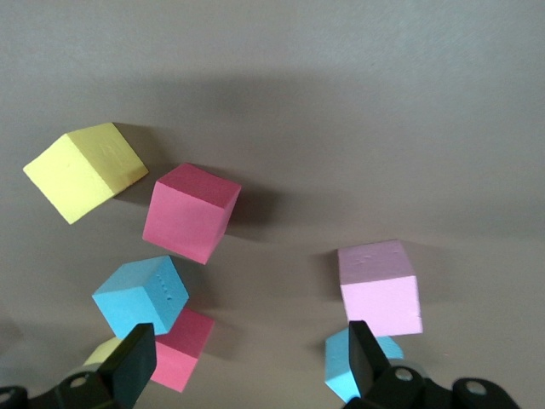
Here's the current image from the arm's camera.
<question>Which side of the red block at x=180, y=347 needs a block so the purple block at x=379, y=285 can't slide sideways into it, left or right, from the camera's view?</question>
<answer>right</answer>
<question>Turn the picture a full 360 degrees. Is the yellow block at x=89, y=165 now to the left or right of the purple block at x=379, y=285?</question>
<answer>left</answer>
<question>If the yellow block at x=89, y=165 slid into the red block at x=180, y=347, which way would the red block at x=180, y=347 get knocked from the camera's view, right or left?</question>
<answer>right</answer>
